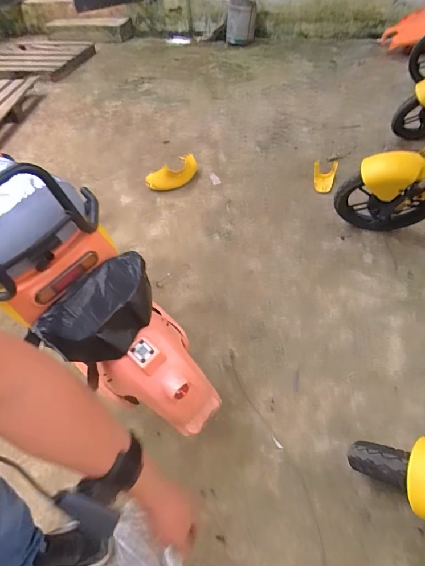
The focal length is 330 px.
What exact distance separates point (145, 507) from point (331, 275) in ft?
3.819

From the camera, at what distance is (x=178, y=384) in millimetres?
738

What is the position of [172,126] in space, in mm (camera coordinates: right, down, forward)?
(-278, -1087, 2310)

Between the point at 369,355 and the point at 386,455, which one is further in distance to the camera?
the point at 369,355

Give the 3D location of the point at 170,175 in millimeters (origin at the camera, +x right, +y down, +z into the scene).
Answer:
(-228, -581, 1795)

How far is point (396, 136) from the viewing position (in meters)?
1.914

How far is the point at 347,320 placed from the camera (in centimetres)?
123.4

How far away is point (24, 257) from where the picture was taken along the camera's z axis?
0.571m

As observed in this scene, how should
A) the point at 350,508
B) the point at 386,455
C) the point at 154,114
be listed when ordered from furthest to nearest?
the point at 154,114 → the point at 350,508 → the point at 386,455

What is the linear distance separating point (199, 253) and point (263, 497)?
0.965 m

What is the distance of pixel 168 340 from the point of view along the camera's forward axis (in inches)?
31.17

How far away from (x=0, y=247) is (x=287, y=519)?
92.6 cm

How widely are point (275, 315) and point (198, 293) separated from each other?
12.57 inches

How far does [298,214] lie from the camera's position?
1.635 metres

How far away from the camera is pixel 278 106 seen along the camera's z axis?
2.323 meters

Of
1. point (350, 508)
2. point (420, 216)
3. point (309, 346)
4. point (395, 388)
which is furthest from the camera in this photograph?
point (420, 216)

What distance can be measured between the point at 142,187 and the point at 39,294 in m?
1.310

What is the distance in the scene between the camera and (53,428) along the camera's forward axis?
1.037 feet

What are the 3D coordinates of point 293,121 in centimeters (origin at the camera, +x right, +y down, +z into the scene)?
(52.1, -104.4, 215.5)

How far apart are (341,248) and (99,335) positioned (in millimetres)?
1144

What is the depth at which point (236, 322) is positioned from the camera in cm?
126.1

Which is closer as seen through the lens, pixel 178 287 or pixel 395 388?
pixel 395 388

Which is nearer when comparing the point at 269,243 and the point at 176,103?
the point at 269,243
